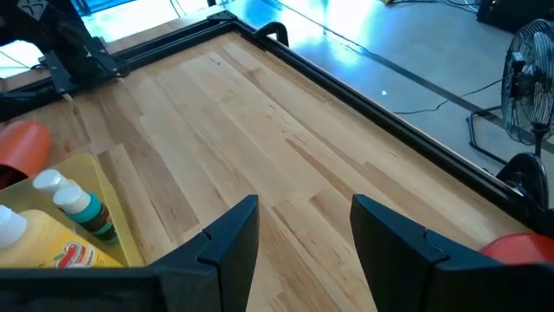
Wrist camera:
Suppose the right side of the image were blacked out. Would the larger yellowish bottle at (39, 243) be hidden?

no

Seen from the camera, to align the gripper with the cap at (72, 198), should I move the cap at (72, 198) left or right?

right

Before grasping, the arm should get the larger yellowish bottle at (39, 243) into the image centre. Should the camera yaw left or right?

left

